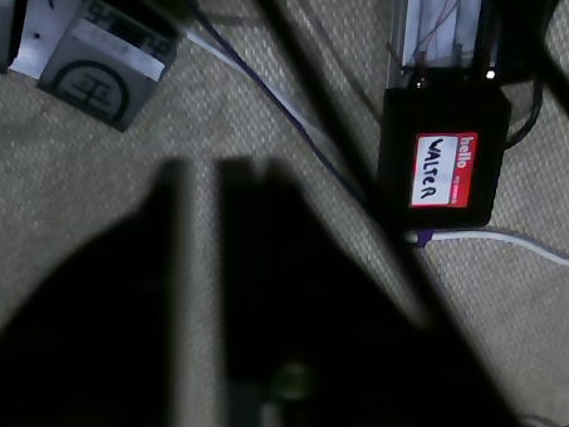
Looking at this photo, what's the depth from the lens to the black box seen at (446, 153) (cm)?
60.1 cm
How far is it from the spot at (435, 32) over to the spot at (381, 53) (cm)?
6.4 cm
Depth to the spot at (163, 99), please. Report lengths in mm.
625 mm
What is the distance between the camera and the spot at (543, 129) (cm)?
73.6 cm
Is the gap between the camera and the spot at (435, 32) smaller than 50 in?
yes
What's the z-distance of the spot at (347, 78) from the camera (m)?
0.622 m
